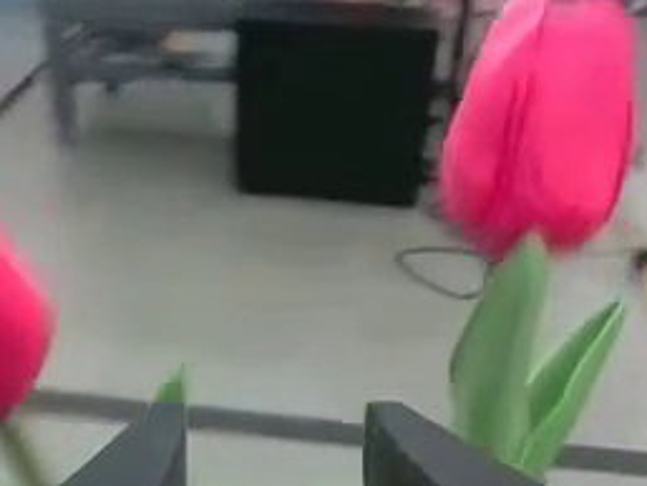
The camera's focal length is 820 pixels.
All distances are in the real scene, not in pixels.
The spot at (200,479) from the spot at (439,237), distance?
approximately 1.23 metres
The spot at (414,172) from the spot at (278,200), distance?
approximately 0.52 metres
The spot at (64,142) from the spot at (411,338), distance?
approximately 1.91 metres
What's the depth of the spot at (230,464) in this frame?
approximately 1.70 metres
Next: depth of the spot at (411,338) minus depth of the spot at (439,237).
approximately -0.47 metres
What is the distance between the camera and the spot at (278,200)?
approximately 2.87 metres
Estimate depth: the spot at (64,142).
approximately 3.35 metres
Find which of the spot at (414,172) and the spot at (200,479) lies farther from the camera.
the spot at (414,172)
